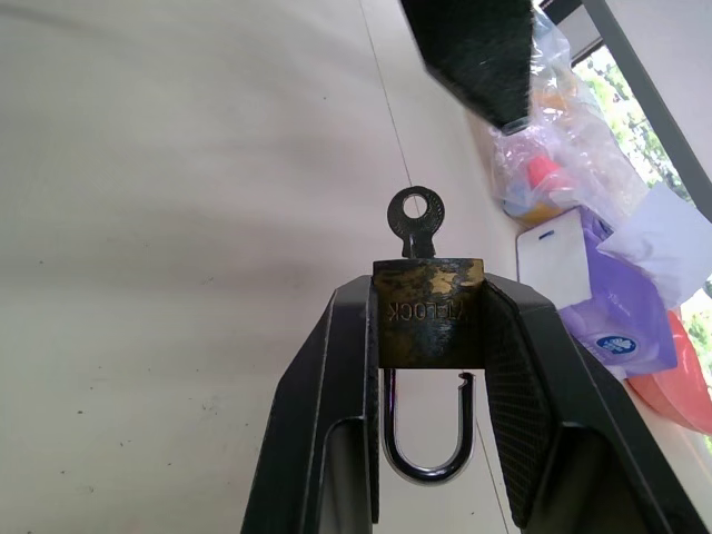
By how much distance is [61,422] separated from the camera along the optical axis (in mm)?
136

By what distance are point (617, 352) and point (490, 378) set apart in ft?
0.95

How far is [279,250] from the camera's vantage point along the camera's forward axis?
0.732 ft

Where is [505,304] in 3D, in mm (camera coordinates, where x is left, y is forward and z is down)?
(-27, 78, 7)

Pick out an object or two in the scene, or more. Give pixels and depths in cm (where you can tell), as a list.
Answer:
- key (416,217)
- brass padlock (427,312): 9.2 cm

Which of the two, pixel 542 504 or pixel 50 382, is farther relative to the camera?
pixel 50 382

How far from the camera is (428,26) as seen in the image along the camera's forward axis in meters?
0.09

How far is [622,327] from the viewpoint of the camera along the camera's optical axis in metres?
0.30

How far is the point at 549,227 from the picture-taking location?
14.19 inches

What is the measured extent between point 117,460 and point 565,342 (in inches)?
5.53

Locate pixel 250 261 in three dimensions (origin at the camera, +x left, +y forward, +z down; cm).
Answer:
(4.8, 20.9, -0.2)

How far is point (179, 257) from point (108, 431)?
0.07 metres

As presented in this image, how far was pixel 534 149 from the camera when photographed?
37.5 cm

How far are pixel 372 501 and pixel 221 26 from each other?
282 millimetres

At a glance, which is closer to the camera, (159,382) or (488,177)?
(159,382)

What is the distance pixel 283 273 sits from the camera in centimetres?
21.8

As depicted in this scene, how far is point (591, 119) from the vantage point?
431mm

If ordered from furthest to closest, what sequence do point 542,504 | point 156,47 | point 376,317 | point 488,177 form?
point 488,177, point 156,47, point 376,317, point 542,504
